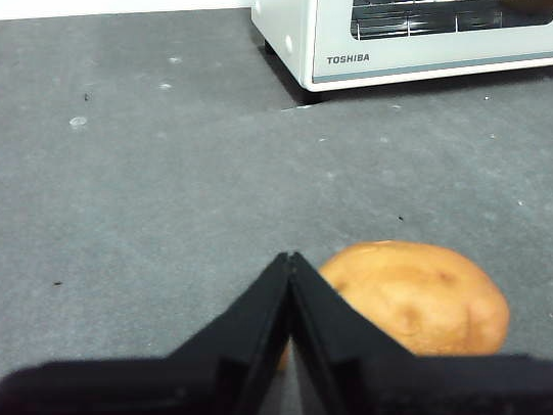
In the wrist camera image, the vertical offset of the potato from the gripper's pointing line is 43mm down.
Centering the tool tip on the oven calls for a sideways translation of 10mm to the right.
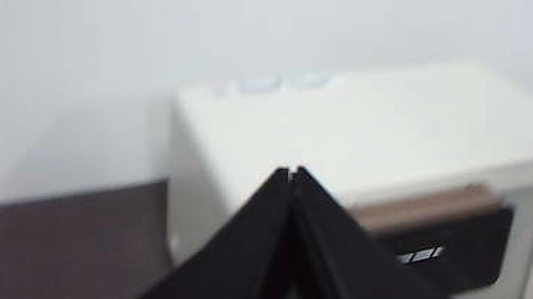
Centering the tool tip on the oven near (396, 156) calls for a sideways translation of 87mm to the right.
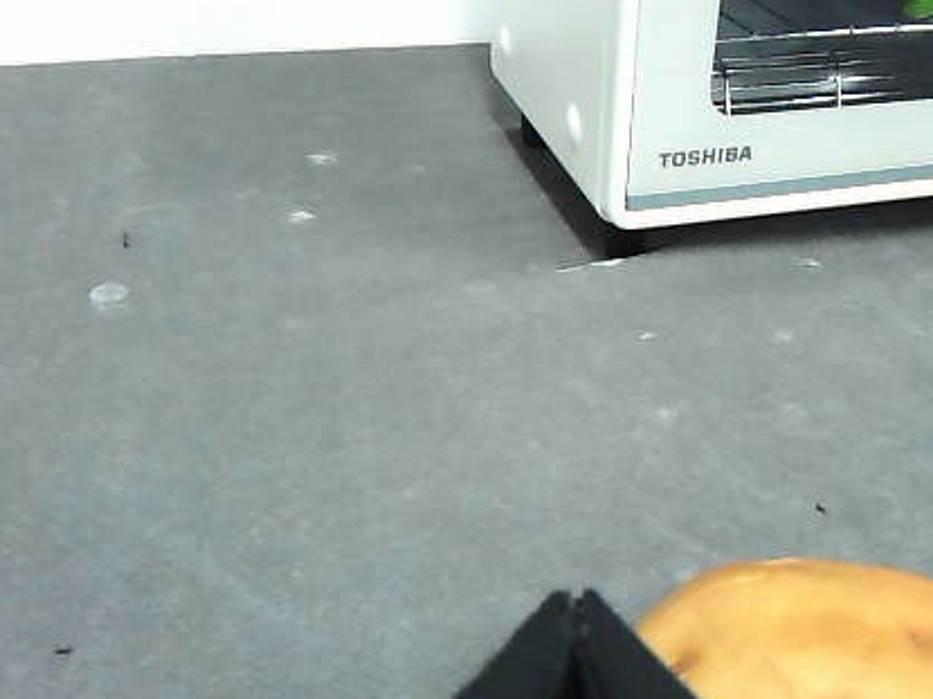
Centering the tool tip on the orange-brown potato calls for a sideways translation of 53mm to the right.
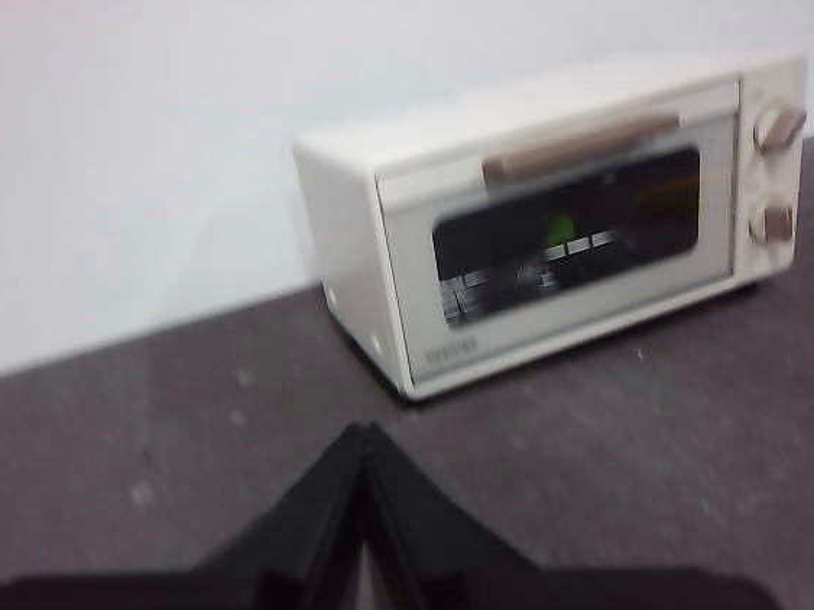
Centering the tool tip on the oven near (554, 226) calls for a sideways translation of 139mm to the right.
